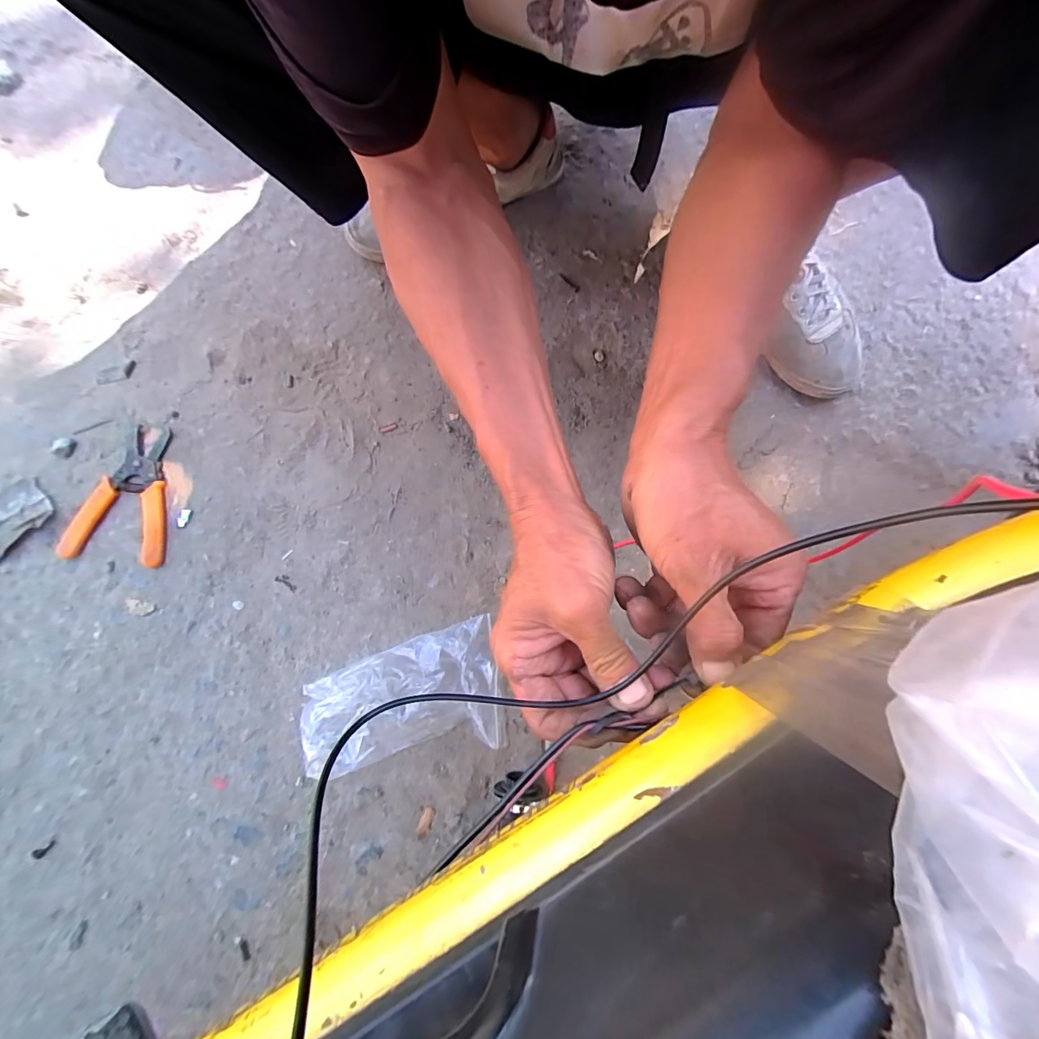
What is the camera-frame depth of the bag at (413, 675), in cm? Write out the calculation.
Edge pixels: (300, 715), (499, 680)
Actual span parallel to the image plane ≈ 19.1 cm
Span in pixels = √((499 - 300)² + (715 - 680)²) = 202 px
Focal length ≈ 440 px
Distance = focal length × actual span / span in pixels = 440 × 19.1 / 202 = 41.6 cm
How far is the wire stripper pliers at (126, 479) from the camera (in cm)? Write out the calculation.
Edge pixels: (142, 426), (143, 566)
Actual span parallel to the image plane ≈ 15.2 cm
Span in pixels = √((143 - 142)² + (566 - 426)²) = 140 px
Distance = focal length × actual span / span in pixels = 440 × 15.2 / 140 = 47.8 cm
